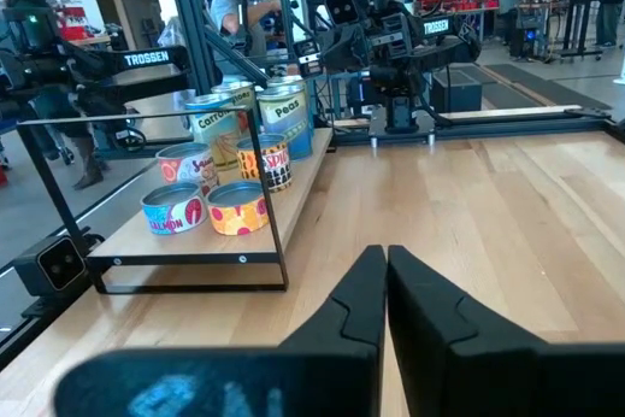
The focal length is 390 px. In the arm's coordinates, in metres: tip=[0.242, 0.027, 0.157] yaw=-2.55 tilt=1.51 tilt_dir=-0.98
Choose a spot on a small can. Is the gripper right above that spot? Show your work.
Small can: at (235, 199)
Where the gripper would land: below the image
Offset right in the image ≈ -0.142 m
Offset up in the image ≈ 0.273 m
Image right, in the arm's axes = (cos(yaw), sin(yaw)) = (cos(-2.55), sin(-2.55)) = (-0.830, -0.558)
Image up, in the arm's axes = (-sin(yaw), cos(yaw)) = (0.558, -0.830)
Move = offset right × image right + offset up × image up = -0.142 × (-0.830, -0.558) + 0.273 × (0.558, -0.830) = (0.270, -0.147) m
Goal = tip + move = (0.242, 0.027) + (0.270, -0.147) = (0.512, -0.120) m
Distance to move = √(0.270² + (-0.147)²) = 0.307 m
Lined up (within 0.02 m)? 0.307 ≥ 0.02, so no
